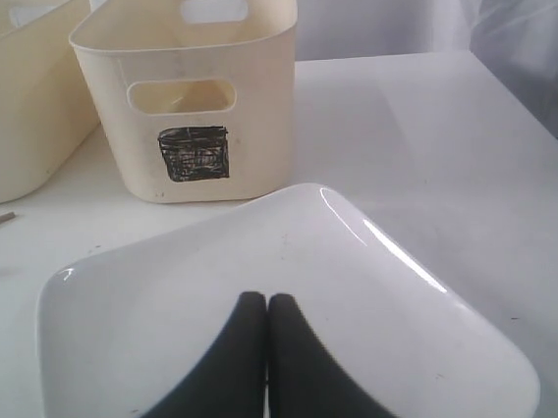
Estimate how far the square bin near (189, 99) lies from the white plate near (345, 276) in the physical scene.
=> about 32.8cm
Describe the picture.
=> A dark gripper points over an empty white tray with rounded corners on a pale surface, with cream bins standing behind it.
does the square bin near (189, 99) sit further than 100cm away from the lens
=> no
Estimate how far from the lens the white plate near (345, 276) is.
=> about 34.6cm
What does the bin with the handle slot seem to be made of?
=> Probably plastic.
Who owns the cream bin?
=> Can't tell from the photo.
